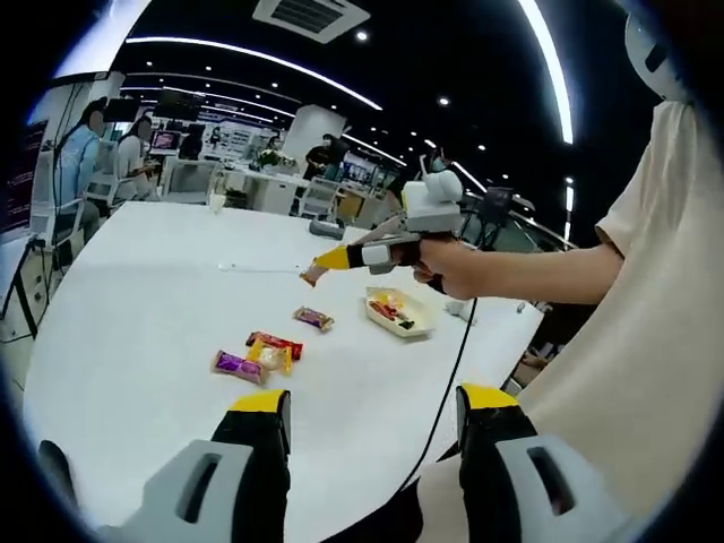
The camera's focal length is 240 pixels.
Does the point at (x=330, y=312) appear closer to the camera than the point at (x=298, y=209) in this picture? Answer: yep
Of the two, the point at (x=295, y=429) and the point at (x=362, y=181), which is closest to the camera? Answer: the point at (x=295, y=429)
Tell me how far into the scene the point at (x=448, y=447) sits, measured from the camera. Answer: 0.3m
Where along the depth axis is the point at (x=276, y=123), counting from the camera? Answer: 4.9m
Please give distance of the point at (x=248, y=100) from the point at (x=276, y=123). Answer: 1.1m
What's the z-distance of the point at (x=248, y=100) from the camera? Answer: 4.2m
